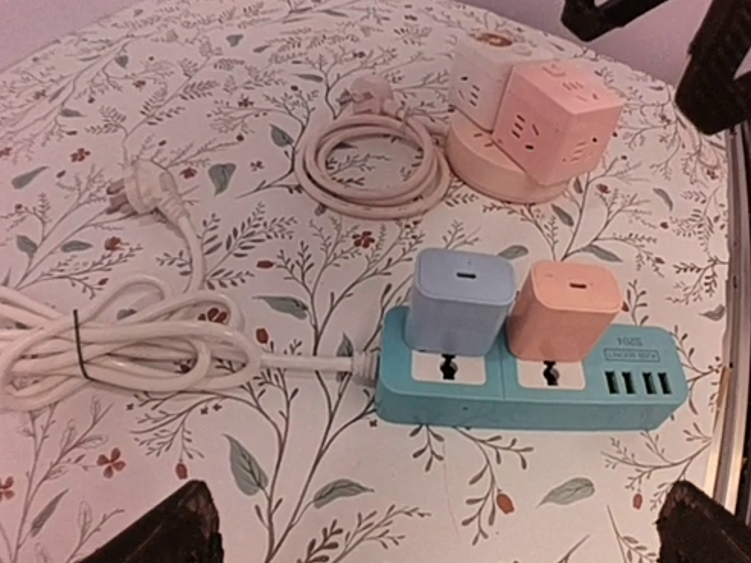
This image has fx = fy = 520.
> Does reaching the pale cube socket block at pixel <558, 117> mean moving the hand left or right?
right
> What's the remaining forward stroke to the teal power strip at pixel <629, 384>? Measure in meters.
0.131 metres
> Need the left-right offset of the pink rectangular plug adapter at pixel <568, 300> wrt the fingertips. Measure in meters.
right: 0.055 metres
